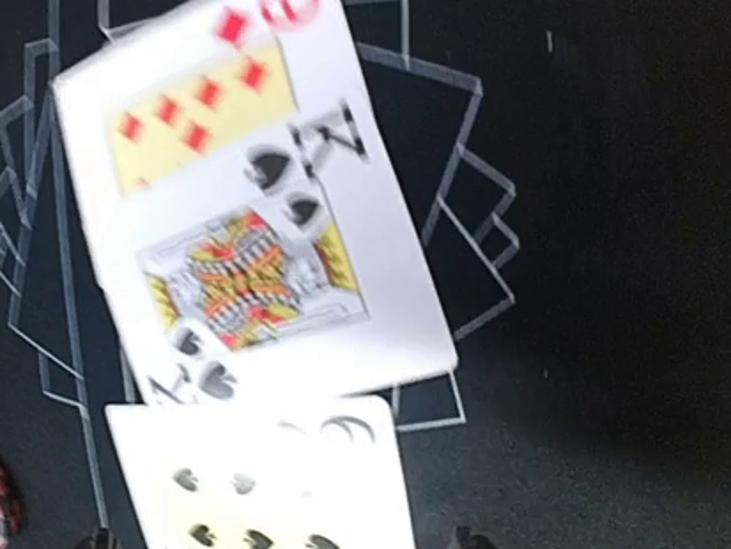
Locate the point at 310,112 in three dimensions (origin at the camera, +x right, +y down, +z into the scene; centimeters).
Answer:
(-1.1, -3.5, 12.7)

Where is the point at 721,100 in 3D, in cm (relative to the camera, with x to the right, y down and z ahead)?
(6.8, -3.2, 9.8)

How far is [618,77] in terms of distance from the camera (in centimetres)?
10.5

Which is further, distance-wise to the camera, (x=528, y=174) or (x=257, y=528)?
(x=257, y=528)

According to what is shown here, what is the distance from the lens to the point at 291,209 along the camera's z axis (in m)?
0.13

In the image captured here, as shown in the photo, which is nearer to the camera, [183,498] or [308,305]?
[308,305]

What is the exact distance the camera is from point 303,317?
5.38 inches

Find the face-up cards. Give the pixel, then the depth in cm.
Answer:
(264, 243), 13.7 cm

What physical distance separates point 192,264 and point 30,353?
77mm

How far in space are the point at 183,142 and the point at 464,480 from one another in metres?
0.10

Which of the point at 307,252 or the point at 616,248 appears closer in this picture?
the point at 616,248

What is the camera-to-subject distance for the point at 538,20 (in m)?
0.11

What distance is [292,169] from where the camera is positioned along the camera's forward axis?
0.13 metres

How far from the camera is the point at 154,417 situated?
15.8 cm

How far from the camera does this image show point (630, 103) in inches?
4.13

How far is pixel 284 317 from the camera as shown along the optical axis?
13.8 cm

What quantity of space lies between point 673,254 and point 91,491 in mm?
180
